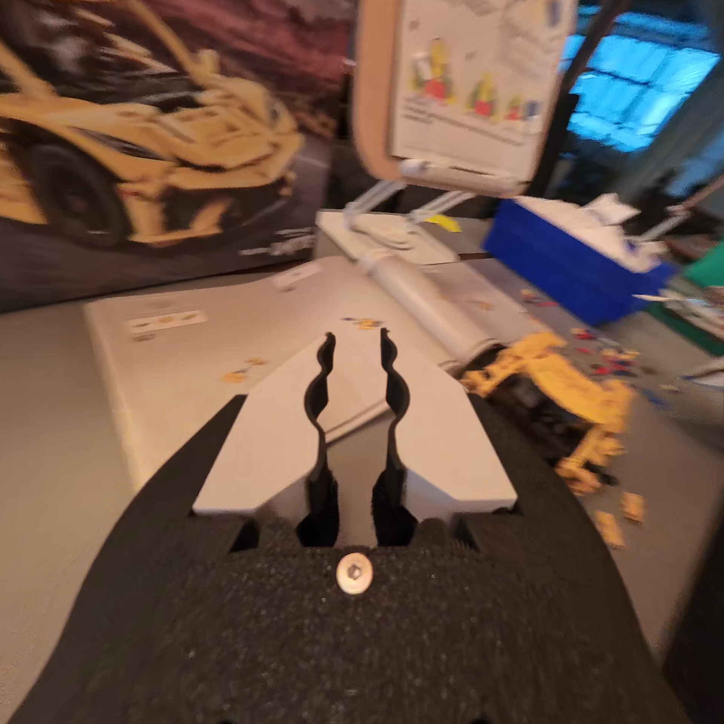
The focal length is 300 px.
the spot at (608, 539) vs the spot at (391, 227) closest	the spot at (608, 539)
range to the spot at (570, 27)	0.396 m
depth of the spot at (681, 226)	3.020 m
sensor-to-spot at (238, 508) distance	0.063 m
the spot at (327, 171) depth value	0.325 m
